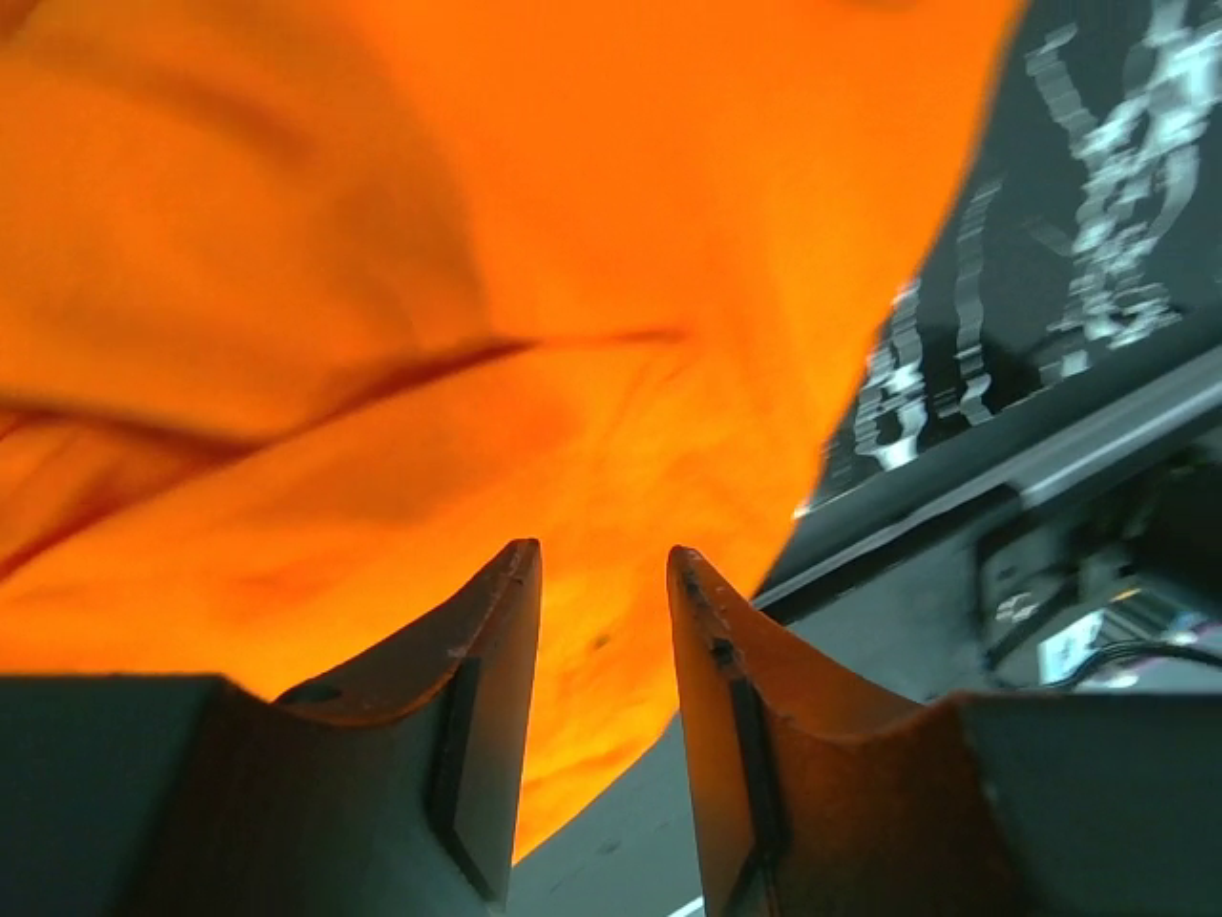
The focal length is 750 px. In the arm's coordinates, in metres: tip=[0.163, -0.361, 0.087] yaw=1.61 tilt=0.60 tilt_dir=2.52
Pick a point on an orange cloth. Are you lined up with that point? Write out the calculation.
Orange cloth: pixel (388, 287)
Spot straight below the gripper: (533, 473)
Gap right in the image ≈ -0.032 m
Gap up in the image ≈ 0.049 m
Image right, in the arm's axes = (cos(yaw), sin(yaw)) = (cos(1.61), sin(1.61)) = (-0.039, 0.999)
Image up, in the arm's axes = (-sin(yaw), cos(yaw)) = (-0.999, -0.039)
Move = gap right × image right + gap up × image up = -0.032 × (-0.039, 0.999) + 0.049 × (-0.999, -0.039) = (-0.048, -0.034) m
Target = tip + move = (0.163, -0.361) + (-0.048, -0.034) = (0.115, -0.395) m
Distance to move = √((-0.048)² + (-0.034)²) = 0.059 m
Lined up (within 0.02 m)? 0.059 ≥ 0.02, so no
